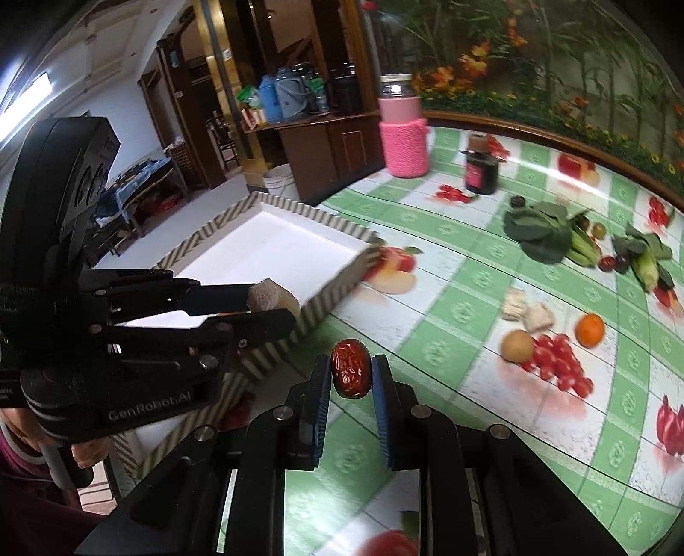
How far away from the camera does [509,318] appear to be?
7.76 inches

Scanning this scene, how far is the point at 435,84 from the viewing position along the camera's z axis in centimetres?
88.1

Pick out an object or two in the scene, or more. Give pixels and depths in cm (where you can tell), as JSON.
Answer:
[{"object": "brown round fruit", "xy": [517, 345], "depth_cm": 16.5}, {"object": "red date", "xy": [351, 373], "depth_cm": 11.4}, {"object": "dark jar", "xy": [481, 167], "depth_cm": 32.5}, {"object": "tray", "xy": [274, 252], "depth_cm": 31.3}, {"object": "pink-sleeved jar", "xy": [404, 137], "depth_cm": 36.4}, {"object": "orange", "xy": [590, 329]}]

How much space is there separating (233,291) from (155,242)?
10.389ft

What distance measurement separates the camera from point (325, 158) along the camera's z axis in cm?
137.1

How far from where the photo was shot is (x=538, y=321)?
0.564ft

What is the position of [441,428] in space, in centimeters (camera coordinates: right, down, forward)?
(2.7, 3.9, 6.7)

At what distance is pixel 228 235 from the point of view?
354 millimetres

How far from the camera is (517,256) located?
0.251 m

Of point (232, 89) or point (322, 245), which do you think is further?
point (232, 89)

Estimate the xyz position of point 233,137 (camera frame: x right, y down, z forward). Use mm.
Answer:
(-1010, -1377, 1843)

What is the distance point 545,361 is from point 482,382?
6.3cm

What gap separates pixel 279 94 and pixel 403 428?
1693 millimetres

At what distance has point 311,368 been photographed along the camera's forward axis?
20.8 cm

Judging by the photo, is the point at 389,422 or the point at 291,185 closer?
the point at 389,422

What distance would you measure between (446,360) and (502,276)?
11.6 centimetres

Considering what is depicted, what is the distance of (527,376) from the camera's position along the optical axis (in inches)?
6.49

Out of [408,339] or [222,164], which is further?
[222,164]
